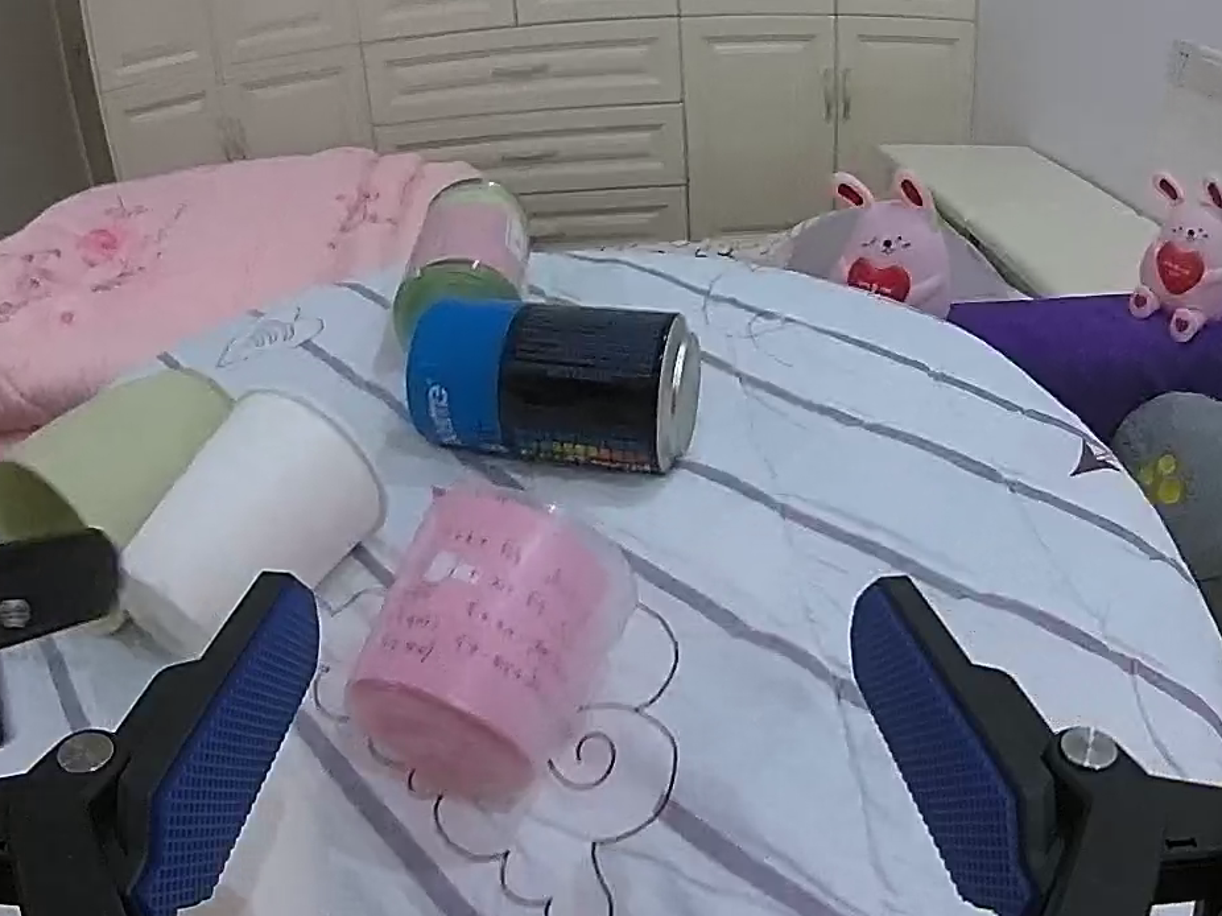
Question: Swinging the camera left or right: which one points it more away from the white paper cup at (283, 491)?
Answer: Right

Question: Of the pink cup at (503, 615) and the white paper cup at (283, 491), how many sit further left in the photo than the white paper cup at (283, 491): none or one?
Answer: None

